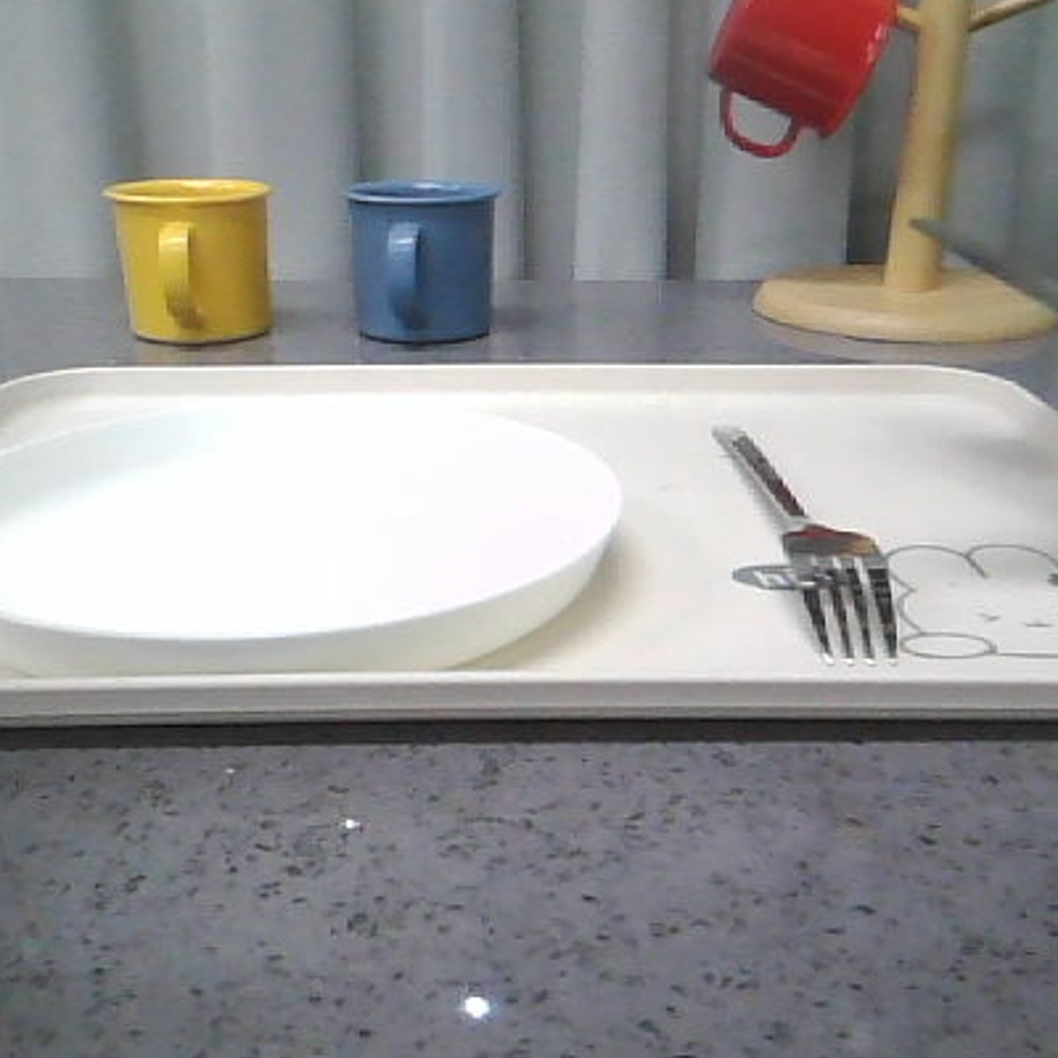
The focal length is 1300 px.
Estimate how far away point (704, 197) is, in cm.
78.9
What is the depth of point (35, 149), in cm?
74.6
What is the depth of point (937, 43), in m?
0.626
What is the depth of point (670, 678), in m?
0.265
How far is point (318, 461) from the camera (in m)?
0.427
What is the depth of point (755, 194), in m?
0.764
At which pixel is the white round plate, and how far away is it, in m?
(22, 546), 0.364 m
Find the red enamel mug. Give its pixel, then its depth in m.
(808, 54), 0.608 m
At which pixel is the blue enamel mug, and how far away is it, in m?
(421, 244), 0.593 m
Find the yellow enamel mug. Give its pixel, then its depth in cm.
(194, 247), 58.9 cm
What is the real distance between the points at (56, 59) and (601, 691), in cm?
63.4
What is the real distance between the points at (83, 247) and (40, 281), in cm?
3.4
